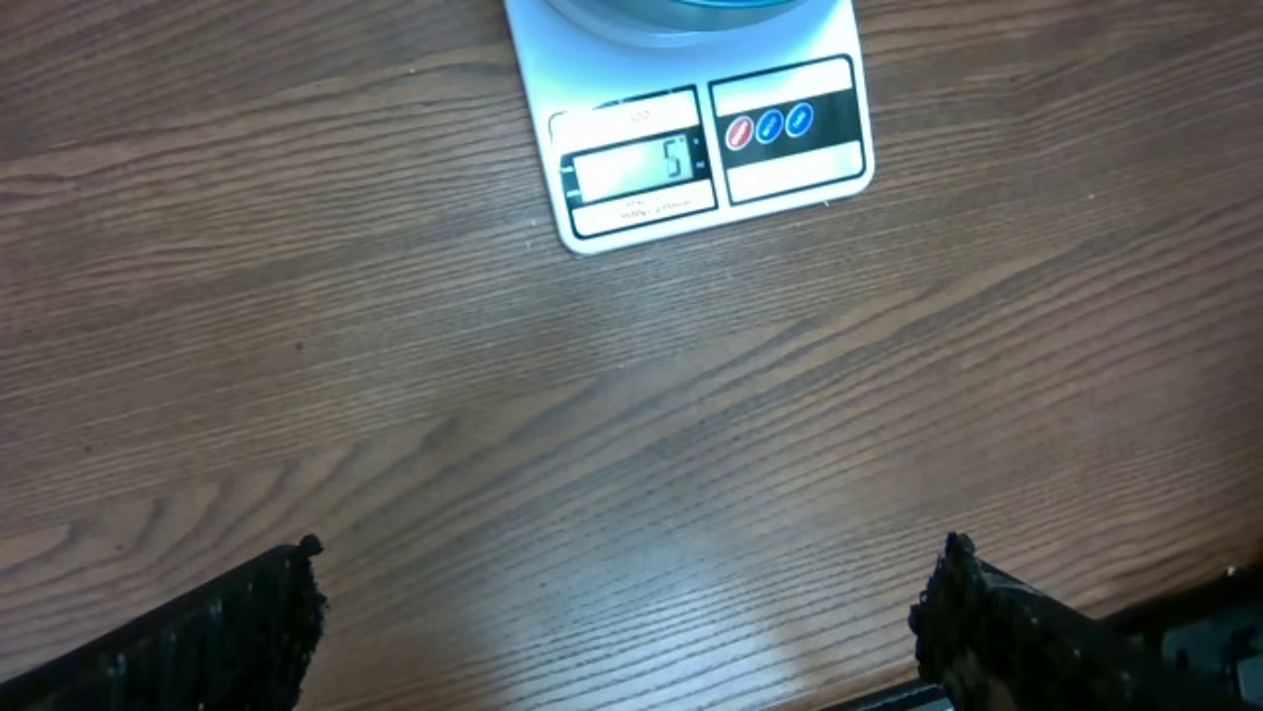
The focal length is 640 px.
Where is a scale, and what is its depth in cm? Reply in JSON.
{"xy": [703, 131], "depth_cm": 29.0}
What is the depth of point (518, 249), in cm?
30.5
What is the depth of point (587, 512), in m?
0.32
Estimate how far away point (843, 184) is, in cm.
30.2
